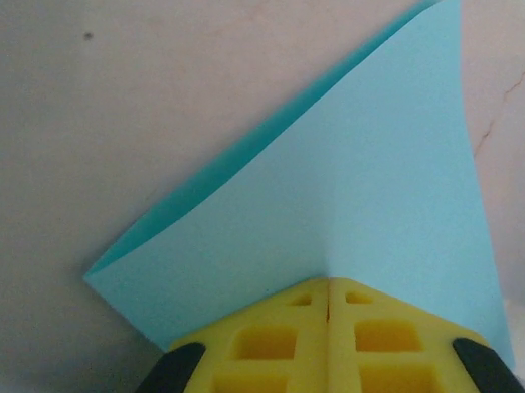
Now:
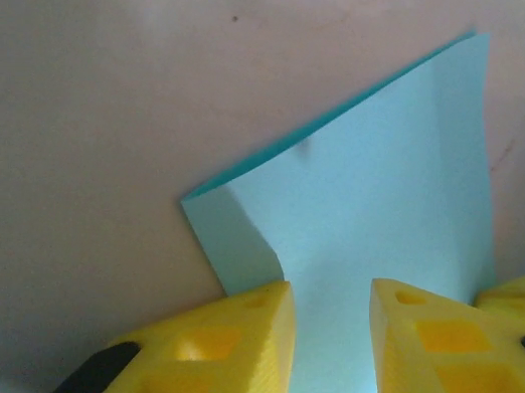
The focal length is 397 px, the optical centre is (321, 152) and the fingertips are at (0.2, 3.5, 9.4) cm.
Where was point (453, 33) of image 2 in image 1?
[410, 2]
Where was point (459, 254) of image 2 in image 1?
[450, 262]
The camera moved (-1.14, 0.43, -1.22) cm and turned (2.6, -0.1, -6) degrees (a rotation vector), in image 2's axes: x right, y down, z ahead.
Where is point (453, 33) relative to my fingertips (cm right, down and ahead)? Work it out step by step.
Same point in image 1: (410, 2)
Lens distortion: small
Without the rotation = (410, 2) rotated by (-2.6, 0.1, 6) degrees = (423, 32)
Shift in x = 423 - 453 = -30 px
Pixels from centre = 423 - 321 = 102 px
Depth = (focal length * move right - pixels from centre * move ahead) / shift = (397 * (-1.14) - 102 * (-1.22)) / (-30) = (-452.58 - (-124.44)) / (-30) = -328.14 / (-30) = 10.9 cm
Right of the camera = (x - centre x) * depth / focal length = (453 - 321) * 10.9 / 397 = 3.6 cm
Down from the camera = (y - centre y) * depth / focal length = (33 - 152) * 10.9 / 397 = -3.3 cm
From the fingertips = (right, down, depth) - fingertips = (3.6, -3.3, 10.9) - (0.2, 3.5, 9.4) = (3.4, -6.8, 1.5) cm
Is that point where the fingertips would close? no
